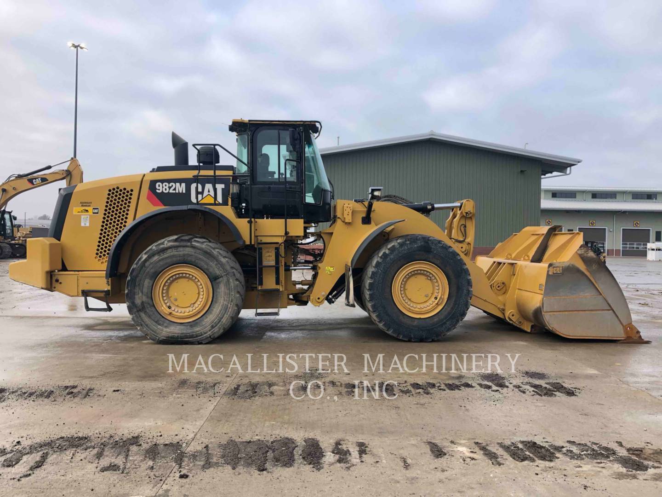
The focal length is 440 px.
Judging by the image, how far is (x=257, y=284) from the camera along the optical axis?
18.4 feet

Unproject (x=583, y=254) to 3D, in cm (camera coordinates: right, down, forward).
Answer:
(317, 7, 550)

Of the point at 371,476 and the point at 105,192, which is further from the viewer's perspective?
the point at 105,192

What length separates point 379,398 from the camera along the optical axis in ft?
11.7

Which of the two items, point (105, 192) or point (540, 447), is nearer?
point (540, 447)

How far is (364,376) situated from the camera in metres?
4.11

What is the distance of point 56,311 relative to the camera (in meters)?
7.88

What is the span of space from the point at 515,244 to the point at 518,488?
4986 mm

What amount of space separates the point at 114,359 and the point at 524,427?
401 centimetres

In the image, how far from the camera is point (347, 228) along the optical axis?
585cm

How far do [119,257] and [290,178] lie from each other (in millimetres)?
2383

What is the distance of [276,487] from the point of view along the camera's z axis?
2.31 meters

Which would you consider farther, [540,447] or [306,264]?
[306,264]

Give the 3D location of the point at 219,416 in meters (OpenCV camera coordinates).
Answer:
(-0.81, 1.22, 3.19)

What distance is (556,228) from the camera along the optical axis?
6.18 m

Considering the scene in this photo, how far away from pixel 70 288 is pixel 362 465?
4.63 meters

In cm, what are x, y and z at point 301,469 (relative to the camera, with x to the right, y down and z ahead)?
(-17, 125, 248)

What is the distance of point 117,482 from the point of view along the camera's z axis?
92.2 inches

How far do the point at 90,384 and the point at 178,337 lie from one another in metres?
1.41

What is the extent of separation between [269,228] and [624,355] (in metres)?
4.41

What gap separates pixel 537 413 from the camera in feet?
10.8

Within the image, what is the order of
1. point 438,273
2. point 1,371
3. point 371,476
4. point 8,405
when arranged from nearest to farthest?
point 371,476 → point 8,405 → point 1,371 → point 438,273

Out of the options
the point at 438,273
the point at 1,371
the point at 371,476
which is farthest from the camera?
the point at 438,273
